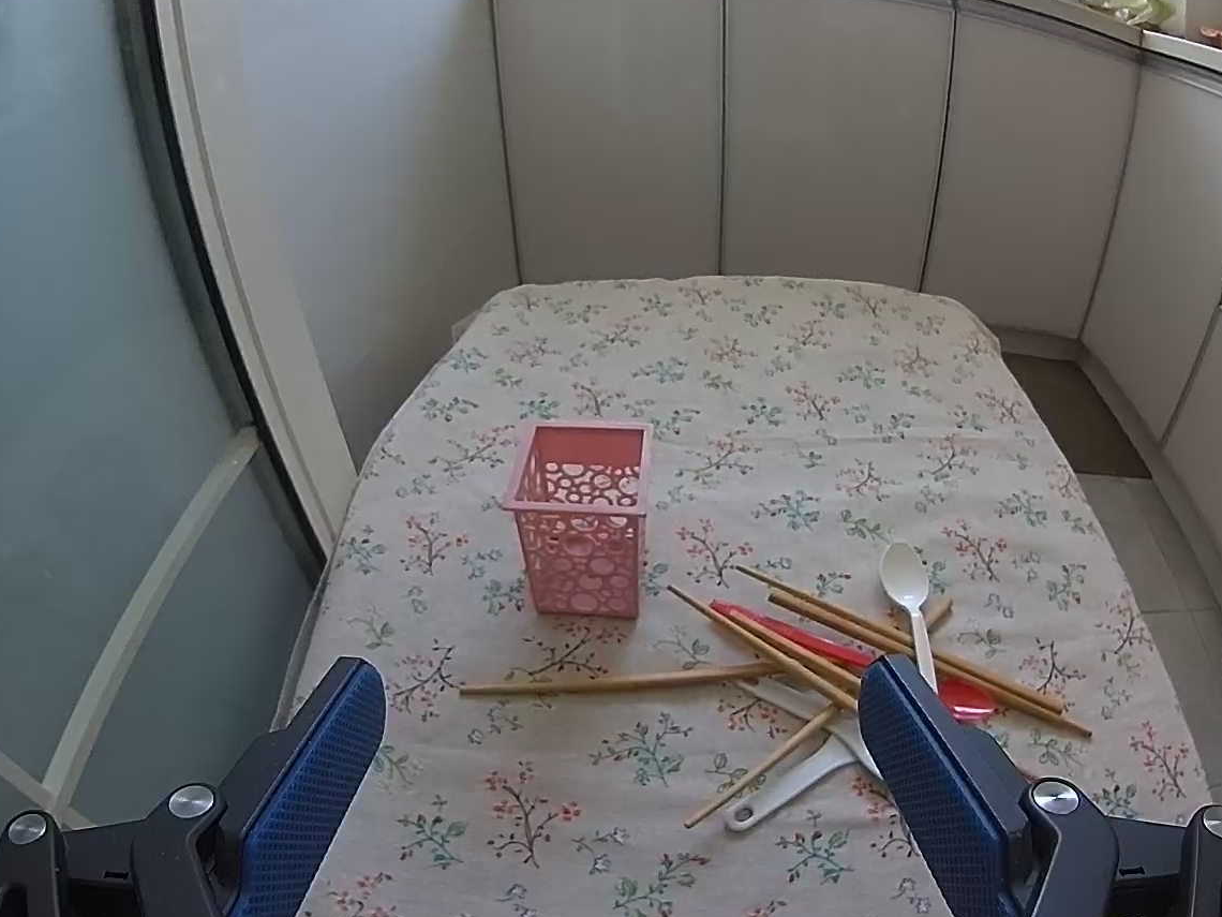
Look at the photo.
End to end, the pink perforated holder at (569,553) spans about 12 cm.
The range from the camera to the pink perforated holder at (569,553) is 38 cm.
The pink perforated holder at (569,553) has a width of 7 cm.
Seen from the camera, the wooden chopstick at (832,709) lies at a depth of 35 cm.
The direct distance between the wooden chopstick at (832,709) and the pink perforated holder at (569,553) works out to 18 cm.
